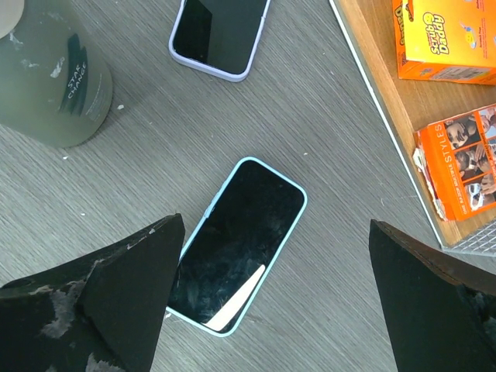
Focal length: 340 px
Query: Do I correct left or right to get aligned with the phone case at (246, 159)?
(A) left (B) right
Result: A
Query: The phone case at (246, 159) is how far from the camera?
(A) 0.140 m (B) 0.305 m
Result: B
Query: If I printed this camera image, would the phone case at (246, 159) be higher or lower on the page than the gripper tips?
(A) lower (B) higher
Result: B
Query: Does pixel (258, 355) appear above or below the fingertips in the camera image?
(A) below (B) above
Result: A
